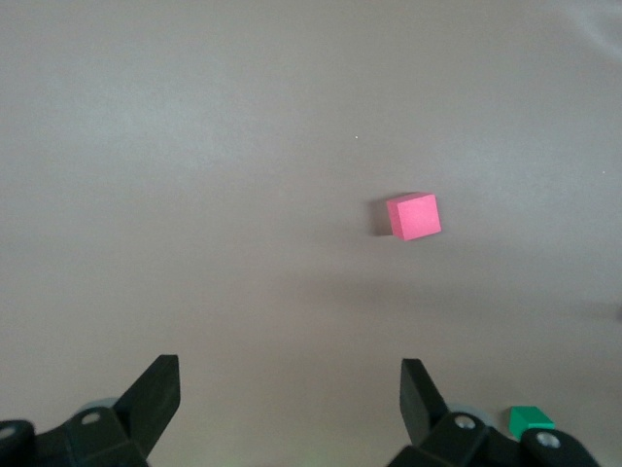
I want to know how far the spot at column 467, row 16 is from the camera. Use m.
About 0.585 metres from the camera.
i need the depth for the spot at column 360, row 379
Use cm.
Maybe 67.4 centimetres.
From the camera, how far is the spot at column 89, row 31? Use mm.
Approximately 548 millimetres.
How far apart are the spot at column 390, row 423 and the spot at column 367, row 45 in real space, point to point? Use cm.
I'd say 65.5 centimetres.
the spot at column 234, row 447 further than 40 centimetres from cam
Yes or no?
Yes
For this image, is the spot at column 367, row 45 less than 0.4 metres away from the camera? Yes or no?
No
